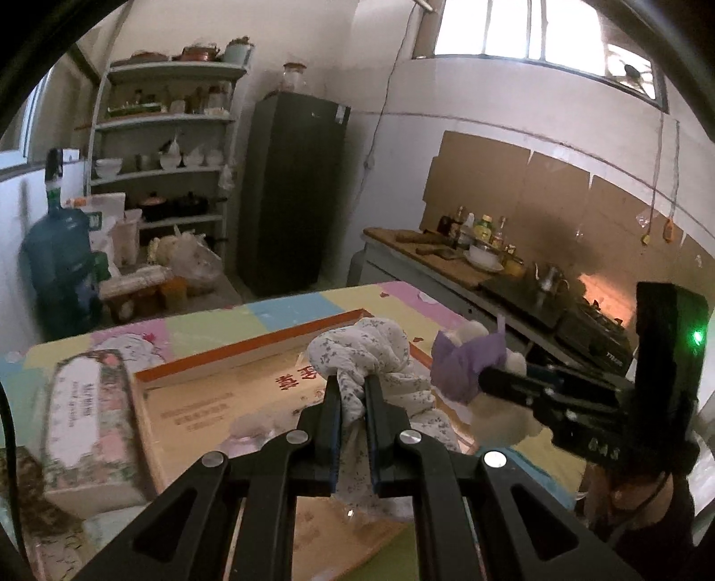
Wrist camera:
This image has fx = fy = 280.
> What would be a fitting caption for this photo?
A gripper reaches over soft toys and an open box on a table in a kitchen.
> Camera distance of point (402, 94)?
1.42 metres
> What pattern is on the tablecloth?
Colorful patchwork blocks
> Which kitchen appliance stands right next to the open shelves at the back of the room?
A tall dark refrigerator
